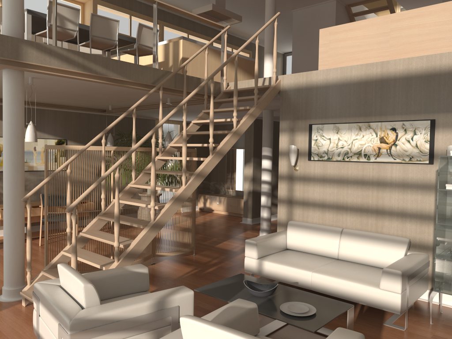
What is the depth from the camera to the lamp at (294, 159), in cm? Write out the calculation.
Edges: (293, 145), (294, 170)
Physical span across the view ~ 34.9 cm
Apparent span = sqrt((294 - 293)**2 + (170 - 145)**2) = 25 px
Focal length ~ 390 px
Depth = focal length * physical span / apparent span = 390 * 34.9 / 25 = 544.4 cm
